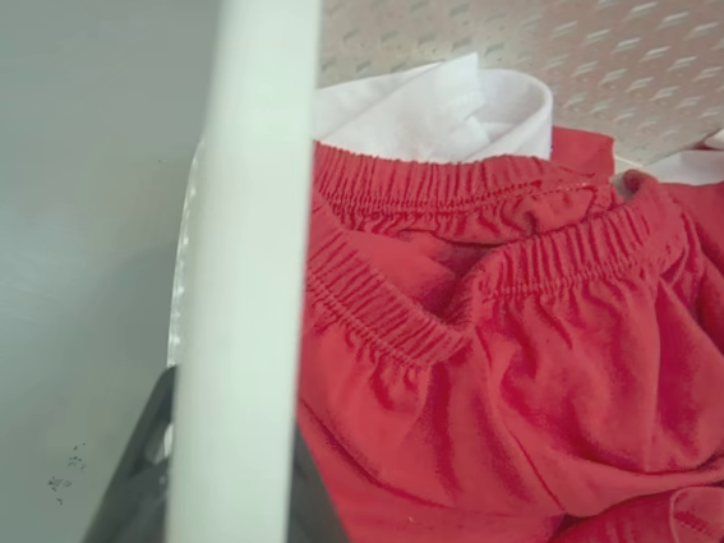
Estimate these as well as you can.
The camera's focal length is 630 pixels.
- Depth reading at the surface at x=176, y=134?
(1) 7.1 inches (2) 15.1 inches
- 2
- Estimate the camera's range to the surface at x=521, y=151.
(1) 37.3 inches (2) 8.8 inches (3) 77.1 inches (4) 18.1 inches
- 2
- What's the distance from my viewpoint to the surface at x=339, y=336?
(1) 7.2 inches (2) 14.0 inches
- 1
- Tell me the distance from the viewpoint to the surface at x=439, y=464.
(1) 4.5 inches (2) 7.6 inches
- 2
